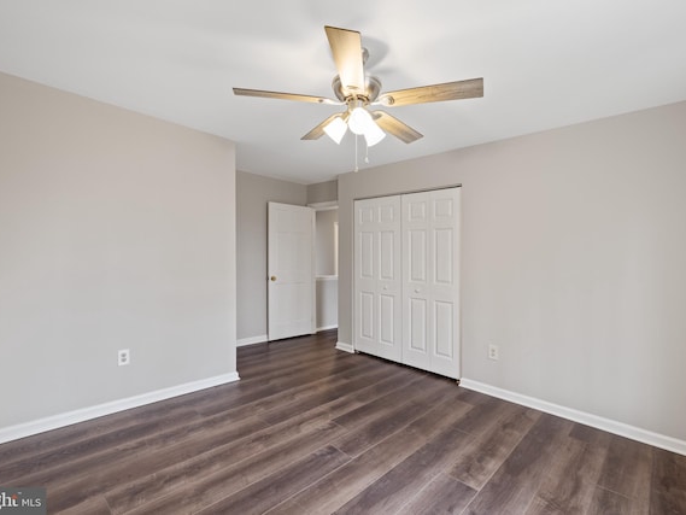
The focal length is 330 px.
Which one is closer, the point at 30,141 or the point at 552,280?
the point at 30,141

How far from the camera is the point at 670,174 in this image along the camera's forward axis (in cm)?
220

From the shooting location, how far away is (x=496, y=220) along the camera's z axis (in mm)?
3015

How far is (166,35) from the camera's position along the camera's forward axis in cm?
169

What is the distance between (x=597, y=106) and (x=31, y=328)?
418 centimetres

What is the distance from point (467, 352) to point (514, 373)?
0.44m

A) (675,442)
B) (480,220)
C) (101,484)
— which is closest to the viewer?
(101,484)

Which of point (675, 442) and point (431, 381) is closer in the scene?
point (675, 442)

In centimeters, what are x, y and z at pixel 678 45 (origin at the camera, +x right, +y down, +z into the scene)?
(170, -108, 164)

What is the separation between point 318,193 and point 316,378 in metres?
2.78

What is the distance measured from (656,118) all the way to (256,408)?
3.66m

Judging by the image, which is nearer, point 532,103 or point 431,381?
point 532,103

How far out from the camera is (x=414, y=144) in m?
3.15

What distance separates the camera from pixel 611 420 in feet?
7.86

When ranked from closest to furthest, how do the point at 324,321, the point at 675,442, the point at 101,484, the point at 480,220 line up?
the point at 101,484 → the point at 675,442 → the point at 480,220 → the point at 324,321

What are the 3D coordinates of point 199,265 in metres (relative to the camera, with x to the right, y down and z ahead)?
(-1.32, 0.08, 3.05)

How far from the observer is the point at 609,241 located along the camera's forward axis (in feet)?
7.95

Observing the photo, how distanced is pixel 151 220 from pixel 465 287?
9.53 ft

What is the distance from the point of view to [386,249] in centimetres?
391

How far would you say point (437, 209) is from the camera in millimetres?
3442

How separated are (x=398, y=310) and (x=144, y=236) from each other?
2641 millimetres

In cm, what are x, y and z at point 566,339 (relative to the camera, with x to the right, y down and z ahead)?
(181, 67, 263)

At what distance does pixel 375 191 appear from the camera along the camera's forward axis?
3.97 m
